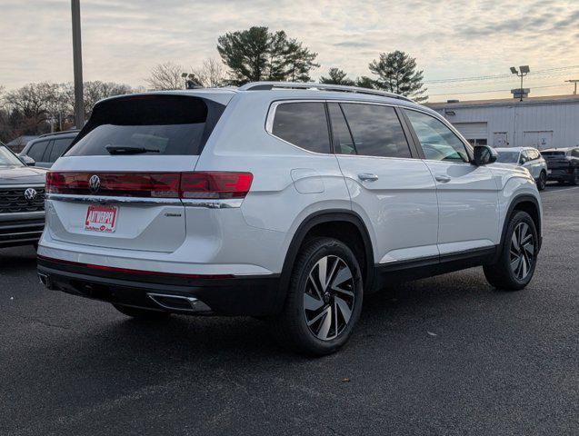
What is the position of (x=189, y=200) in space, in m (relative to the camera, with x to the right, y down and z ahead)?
(-0.58, -0.10, 3.82)

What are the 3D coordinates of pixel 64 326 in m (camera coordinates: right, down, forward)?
(-1.81, 0.88, 5.32)

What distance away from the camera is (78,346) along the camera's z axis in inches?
189

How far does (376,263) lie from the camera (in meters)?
4.84

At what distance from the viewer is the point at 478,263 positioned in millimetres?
5953

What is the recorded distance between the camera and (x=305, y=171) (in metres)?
4.26

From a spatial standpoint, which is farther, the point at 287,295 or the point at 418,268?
the point at 418,268

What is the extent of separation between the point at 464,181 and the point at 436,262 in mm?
843

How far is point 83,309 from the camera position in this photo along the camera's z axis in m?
5.86

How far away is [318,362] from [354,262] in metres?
0.75

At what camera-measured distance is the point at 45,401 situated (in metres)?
3.73

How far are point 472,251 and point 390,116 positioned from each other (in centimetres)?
145

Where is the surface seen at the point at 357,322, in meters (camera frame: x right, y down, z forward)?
(0.53, 0.81, 5.16)

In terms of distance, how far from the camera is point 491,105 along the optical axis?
54.2 metres

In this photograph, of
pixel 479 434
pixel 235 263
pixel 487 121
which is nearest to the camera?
pixel 479 434

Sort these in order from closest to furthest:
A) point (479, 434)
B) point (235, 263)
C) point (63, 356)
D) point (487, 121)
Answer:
point (479, 434) → point (235, 263) → point (63, 356) → point (487, 121)

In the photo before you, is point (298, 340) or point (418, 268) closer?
point (298, 340)

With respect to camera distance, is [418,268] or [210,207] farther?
[418,268]

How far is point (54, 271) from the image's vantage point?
4.40 meters

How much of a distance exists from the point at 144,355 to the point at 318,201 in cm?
162

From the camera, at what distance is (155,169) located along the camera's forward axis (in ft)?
12.9

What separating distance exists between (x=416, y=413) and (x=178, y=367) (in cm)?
161

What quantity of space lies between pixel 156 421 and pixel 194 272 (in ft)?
2.74
